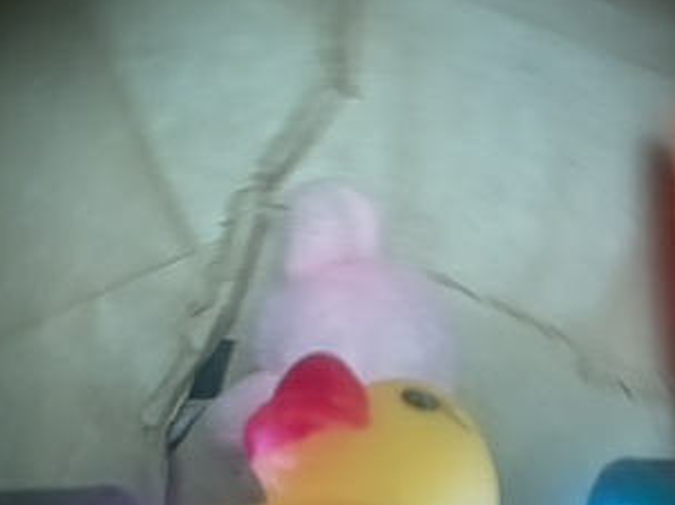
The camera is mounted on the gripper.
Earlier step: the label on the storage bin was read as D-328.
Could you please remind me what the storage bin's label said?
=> The storage bin's label was read as D-328.
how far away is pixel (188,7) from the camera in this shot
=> Depth: 16.6 centimetres.
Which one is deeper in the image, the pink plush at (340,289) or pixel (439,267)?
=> The farther one is pixel (439,267).
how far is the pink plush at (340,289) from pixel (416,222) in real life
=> The distance is about 3.7 centimetres.
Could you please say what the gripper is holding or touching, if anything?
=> It isn't clear whether the gripper is touching anything, though a yellow toy is very close to the camera between the dark shapes at the lower corners.
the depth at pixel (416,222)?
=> The camera is 16.5 centimetres from pixel (416,222).
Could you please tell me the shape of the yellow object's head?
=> Rounded, like a ball
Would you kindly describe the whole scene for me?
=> The view is blurry and looks onto a pale surface with several dark, uneven seams or cracks. A yellow duck-like toy with a red beak is at the bottom, with a soft-looking pink object just beyond it. Dark shapes show at the lower corners, and there is a red edge on the right.
